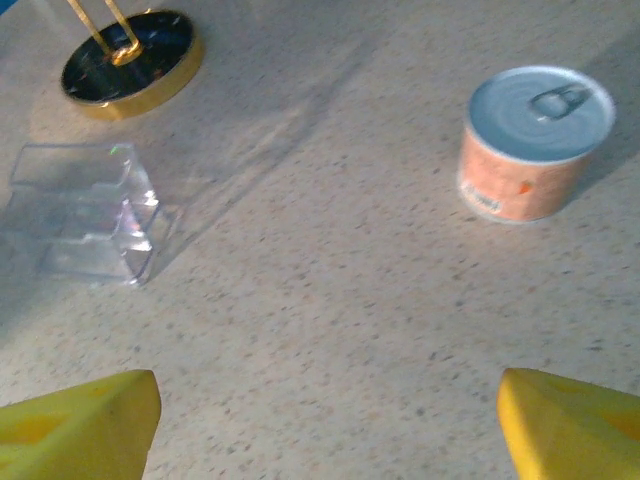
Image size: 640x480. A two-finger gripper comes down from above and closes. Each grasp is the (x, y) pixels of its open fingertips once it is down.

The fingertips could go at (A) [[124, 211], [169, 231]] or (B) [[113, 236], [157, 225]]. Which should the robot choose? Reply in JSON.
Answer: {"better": "A", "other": "slips"}

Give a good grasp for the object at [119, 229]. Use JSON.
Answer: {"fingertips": [[117, 215], [173, 229]]}

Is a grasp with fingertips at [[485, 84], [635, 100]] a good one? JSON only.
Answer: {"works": false, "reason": "slips"}

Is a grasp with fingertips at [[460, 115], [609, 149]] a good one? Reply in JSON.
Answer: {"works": true}

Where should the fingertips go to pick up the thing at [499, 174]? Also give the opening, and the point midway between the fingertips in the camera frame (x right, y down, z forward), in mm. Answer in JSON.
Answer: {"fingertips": [[452, 132], [603, 166]], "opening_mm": 90, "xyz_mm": [127, -60, 245]}

